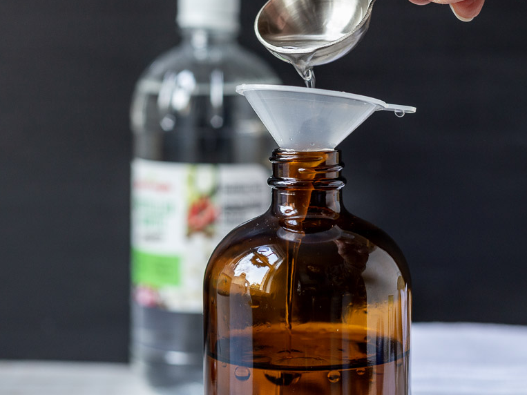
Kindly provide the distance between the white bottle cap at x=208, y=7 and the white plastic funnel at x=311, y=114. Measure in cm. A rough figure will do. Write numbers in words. twenty-three centimetres
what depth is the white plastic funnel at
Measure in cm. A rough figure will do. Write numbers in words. thirty-nine centimetres
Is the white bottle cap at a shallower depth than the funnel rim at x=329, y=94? no
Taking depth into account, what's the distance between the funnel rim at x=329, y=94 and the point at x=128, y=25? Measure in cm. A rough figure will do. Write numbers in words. thirty-one centimetres
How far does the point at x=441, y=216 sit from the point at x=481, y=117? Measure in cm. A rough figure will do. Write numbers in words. seven centimetres
